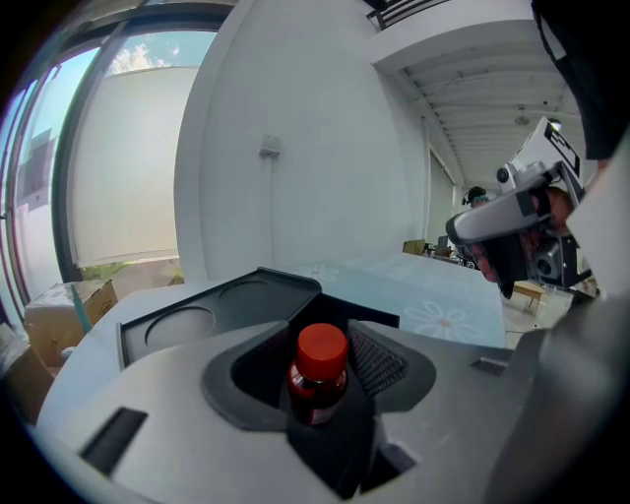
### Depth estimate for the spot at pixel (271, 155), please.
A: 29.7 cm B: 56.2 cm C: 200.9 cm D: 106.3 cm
B

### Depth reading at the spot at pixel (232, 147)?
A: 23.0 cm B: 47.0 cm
B

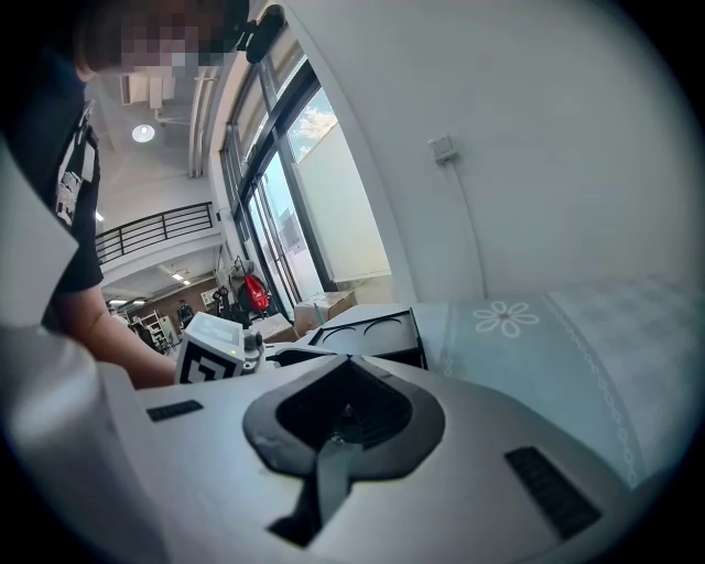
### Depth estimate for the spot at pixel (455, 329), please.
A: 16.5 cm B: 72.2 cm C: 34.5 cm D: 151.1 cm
C

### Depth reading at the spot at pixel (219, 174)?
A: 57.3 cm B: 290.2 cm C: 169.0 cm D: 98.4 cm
B

